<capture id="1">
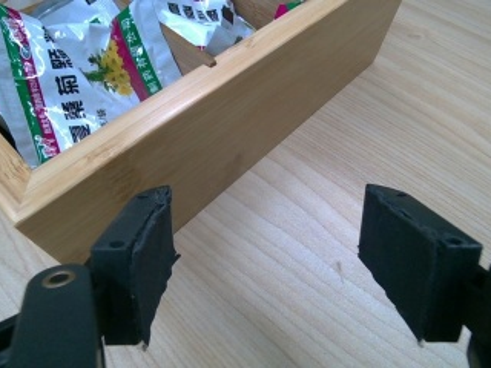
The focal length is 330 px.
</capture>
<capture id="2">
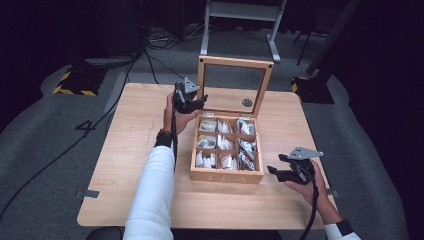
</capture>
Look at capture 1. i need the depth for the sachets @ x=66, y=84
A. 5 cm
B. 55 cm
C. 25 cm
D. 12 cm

D

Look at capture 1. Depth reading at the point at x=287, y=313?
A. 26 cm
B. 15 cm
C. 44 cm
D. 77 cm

B

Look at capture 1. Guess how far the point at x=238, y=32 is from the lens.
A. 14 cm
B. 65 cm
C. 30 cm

A

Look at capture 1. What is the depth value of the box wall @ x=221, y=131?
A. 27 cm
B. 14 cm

B

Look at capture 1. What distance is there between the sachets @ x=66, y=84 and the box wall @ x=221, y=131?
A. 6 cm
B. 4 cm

A

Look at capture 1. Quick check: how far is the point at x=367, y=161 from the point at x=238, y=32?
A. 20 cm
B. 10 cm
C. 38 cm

B

